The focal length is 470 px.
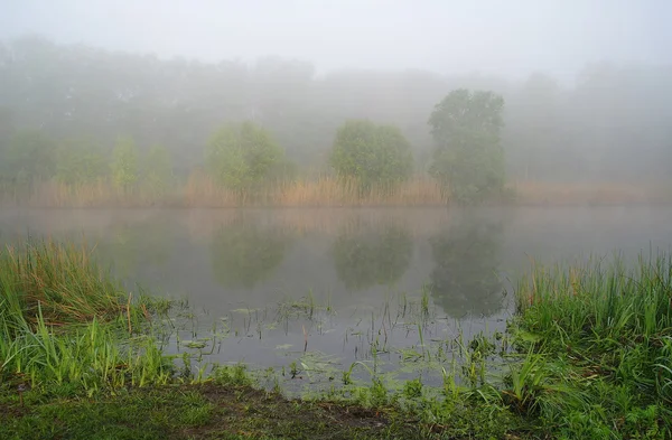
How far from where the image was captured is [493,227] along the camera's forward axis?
54.7 ft

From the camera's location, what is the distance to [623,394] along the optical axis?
266cm

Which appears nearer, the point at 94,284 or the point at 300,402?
the point at 300,402

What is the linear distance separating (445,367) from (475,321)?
5.62 ft

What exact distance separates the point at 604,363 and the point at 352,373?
1.83m

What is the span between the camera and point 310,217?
20594 millimetres

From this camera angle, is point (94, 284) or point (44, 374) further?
point (94, 284)

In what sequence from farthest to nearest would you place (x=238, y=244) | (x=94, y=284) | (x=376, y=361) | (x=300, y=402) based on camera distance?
(x=238, y=244) → (x=94, y=284) → (x=376, y=361) → (x=300, y=402)

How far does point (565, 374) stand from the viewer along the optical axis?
3188mm

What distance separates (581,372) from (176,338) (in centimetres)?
348

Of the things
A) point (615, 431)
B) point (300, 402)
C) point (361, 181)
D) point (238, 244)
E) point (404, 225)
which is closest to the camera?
point (615, 431)

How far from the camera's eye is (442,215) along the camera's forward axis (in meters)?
21.5

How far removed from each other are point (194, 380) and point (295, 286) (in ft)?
13.6

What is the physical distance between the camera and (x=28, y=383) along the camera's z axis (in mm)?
3148

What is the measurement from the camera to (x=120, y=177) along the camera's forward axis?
70.2 ft

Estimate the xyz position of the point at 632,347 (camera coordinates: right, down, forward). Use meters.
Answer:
(2.17, 0.94, 3.47)

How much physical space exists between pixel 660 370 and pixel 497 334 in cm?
171

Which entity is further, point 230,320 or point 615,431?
point 230,320

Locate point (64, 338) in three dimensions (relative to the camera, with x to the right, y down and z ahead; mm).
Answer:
(-2166, 947, 3771)

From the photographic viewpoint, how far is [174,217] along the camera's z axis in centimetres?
2131

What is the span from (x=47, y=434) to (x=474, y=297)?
211 inches

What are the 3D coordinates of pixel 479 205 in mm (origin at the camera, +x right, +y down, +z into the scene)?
(7115, -720, 23375)

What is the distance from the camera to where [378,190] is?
20391mm
